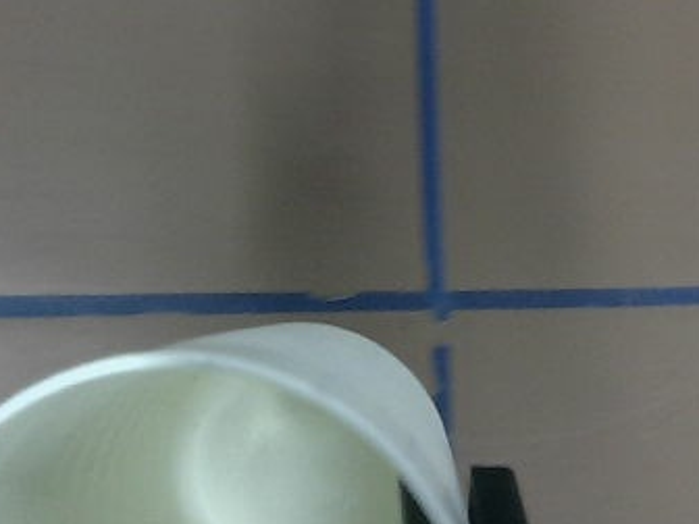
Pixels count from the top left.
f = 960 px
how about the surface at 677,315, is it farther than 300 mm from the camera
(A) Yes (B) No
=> (A)
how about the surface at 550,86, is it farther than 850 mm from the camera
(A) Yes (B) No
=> (B)
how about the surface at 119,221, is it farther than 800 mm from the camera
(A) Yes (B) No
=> (B)
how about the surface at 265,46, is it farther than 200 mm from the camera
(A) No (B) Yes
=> (B)
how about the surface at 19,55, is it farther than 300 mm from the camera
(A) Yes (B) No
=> (A)
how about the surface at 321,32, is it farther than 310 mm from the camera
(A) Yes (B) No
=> (A)
